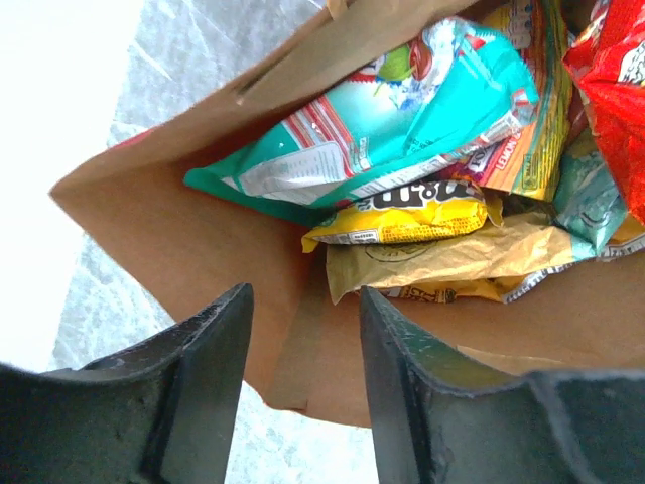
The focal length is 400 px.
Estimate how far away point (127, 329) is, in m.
0.495
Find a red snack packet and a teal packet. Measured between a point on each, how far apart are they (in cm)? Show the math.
Red snack packet: pixel (606, 59), depth ~ 15.5 cm
Teal packet: pixel (450, 93), depth ~ 16.7 cm
Offset across the image ~ 5.9 cm
Depth offset = 16.7 - 15.5 = 1.2 cm
Straight-line distance = sqrt(offset across the image**2 + depth offset**2) = sqrt(5.9**2 + 1.2**2) = 6.0 cm
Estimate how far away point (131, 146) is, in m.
0.136
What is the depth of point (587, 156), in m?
0.227
